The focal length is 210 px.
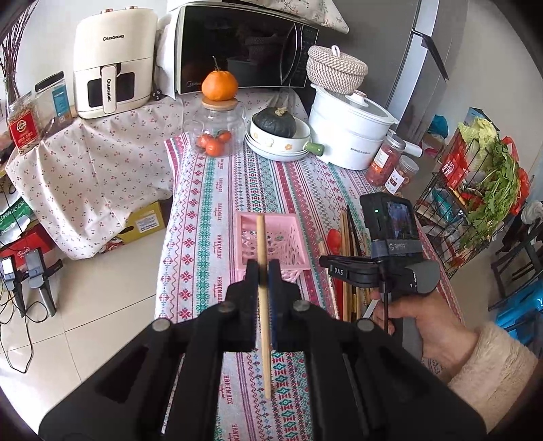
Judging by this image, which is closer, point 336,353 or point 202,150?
point 336,353

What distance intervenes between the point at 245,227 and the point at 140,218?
0.480m

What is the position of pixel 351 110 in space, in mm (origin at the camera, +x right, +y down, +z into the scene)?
(200, -231, 396)

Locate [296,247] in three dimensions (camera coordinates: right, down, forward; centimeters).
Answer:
(4.0, 4.0, 24.0)

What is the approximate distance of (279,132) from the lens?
44.2 centimetres

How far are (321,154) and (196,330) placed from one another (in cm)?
46.4

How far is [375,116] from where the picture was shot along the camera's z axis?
39.4 cm

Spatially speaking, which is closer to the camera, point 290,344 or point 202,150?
point 290,344

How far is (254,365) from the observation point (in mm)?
208

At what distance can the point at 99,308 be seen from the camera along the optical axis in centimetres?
43.9

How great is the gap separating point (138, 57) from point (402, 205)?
0.612 m

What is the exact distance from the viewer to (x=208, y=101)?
39.4 centimetres

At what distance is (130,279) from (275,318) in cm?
63.8

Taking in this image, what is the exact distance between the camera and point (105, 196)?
48.3 centimetres

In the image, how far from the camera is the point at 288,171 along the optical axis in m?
0.479

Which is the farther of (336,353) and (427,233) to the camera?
(427,233)

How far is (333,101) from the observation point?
1.357 feet
